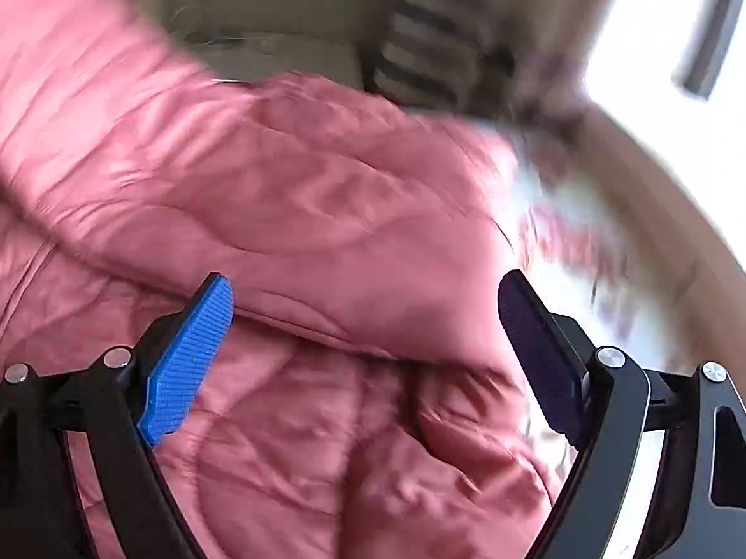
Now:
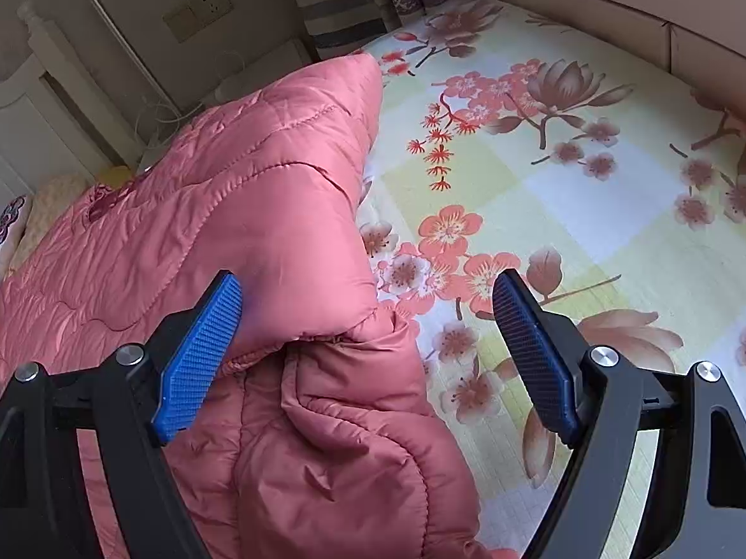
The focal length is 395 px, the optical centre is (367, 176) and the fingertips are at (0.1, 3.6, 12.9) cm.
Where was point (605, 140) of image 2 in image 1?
[629, 314]
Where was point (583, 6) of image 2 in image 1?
[648, 209]
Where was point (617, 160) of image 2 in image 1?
[633, 333]
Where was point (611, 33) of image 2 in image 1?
[654, 239]
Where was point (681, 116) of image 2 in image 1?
[675, 326]
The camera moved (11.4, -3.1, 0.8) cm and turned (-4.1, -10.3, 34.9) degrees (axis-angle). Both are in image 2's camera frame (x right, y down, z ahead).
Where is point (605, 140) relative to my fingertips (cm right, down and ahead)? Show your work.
In image 1: (629, 314)
Lens distortion: too large to triangulate
Depth ≈ 17.3 cm
Right of the camera ≈ 12.0 cm
Down from the camera ≈ -1.8 cm
From the fingertips = (right, down, depth) − fingertips = (12.0, -1.8, 17.3) − (0.1, 3.6, 12.9) = (11.9, -5.4, 4.4) cm
Between the fingers? no
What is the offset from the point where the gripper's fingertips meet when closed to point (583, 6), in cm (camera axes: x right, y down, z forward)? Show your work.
In image 1: (648, 209)
Lens distortion: too large to triangulate
Depth ≈ 22.7 cm
Right of the camera ≈ 15.0 cm
Down from the camera ≈ -11.9 cm
From the fingertips = (right, down, depth) − fingertips = (15.0, -11.9, 22.7) − (0.1, 3.6, 12.9) = (14.9, -15.5, 9.8) cm
Between the fingers? no
